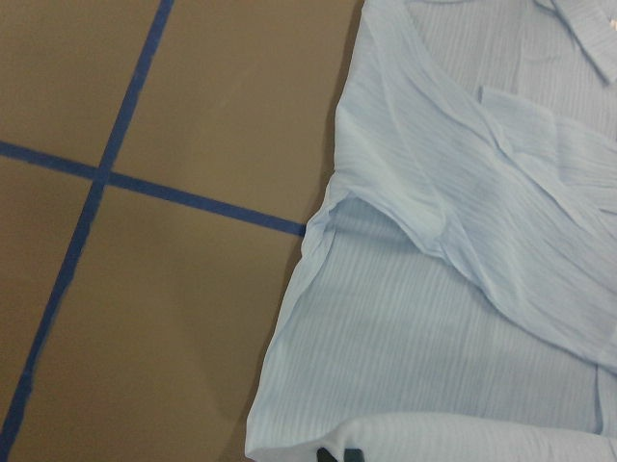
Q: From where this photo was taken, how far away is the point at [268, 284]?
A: Approximately 32.8cm
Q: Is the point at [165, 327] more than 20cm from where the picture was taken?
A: Yes
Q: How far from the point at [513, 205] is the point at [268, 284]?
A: Approximately 21.9cm
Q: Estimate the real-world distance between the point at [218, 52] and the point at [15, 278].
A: Approximately 22.3cm
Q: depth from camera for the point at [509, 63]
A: Approximately 42.1cm
